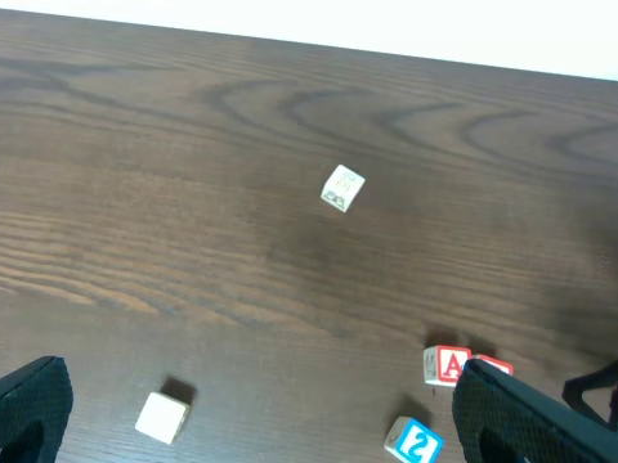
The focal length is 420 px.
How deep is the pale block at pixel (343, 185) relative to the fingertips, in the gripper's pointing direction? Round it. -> 13 inches
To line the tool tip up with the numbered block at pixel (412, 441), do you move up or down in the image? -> down
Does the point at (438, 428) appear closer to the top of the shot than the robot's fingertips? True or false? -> false
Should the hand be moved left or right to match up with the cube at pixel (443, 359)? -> right
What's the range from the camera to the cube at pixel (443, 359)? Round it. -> 14 inches
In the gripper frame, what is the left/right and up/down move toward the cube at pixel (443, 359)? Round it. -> right: 6 inches / down: 7 inches
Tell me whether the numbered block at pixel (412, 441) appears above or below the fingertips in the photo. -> below
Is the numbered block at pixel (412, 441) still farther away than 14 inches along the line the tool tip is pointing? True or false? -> false
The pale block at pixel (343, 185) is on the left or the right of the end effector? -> right
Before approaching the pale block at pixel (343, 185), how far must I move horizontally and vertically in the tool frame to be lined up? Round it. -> right: 3 inches / down: 3 inches
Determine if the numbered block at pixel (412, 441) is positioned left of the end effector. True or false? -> false
